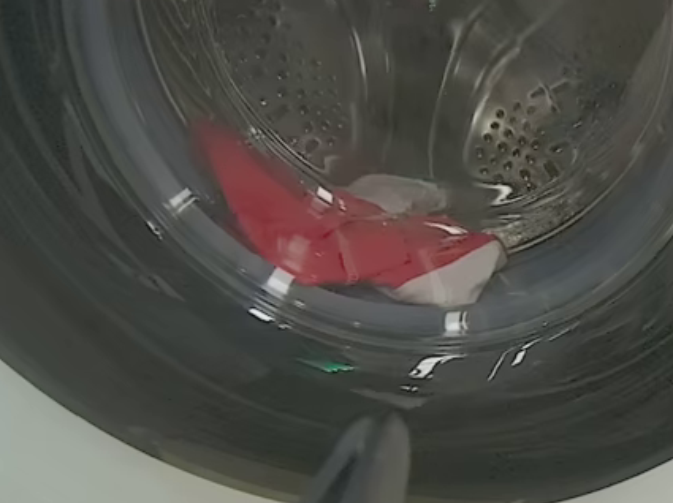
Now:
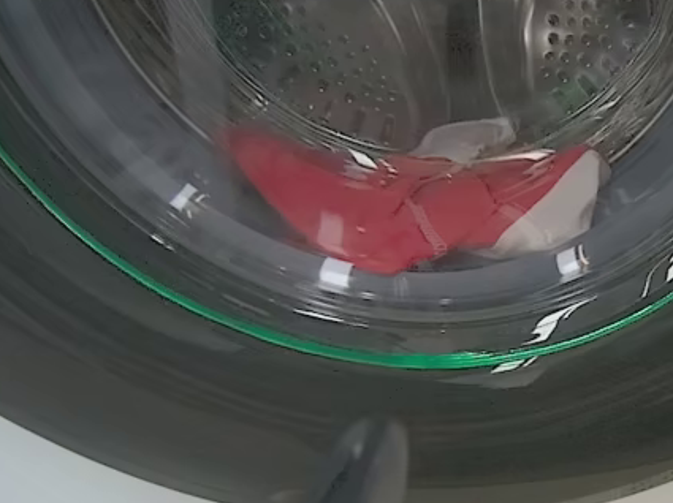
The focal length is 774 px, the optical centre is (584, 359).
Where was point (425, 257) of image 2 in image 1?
[338, 279]
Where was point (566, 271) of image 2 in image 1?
[449, 328]
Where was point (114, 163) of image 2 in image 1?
[117, 127]
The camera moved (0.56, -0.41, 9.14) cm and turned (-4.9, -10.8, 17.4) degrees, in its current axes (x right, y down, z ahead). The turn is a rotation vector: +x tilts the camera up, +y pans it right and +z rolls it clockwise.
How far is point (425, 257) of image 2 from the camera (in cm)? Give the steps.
Same point in image 1: (338, 279)
Lens distortion: small
Without the rotation = (338, 279) rotated by (4.9, 10.8, -17.4) degrees = (466, 271)
Parallax in x = 466 − 425 = 41 px
Pixels from centre = 466 − 584 = -118 px
Depth = (focal length × move right − pixels from centre × move ahead) / parallax = (774 × 0.56 − (-118) × 9.14) / 41 = (433.44 − (-1078.52)) / 41 = 1511.96 / 41 = 36.9 cm
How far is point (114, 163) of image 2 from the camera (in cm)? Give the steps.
Same point in image 1: (117, 127)
Lens distortion: too large to triangulate
Depth by eye ≈ 30.2 cm
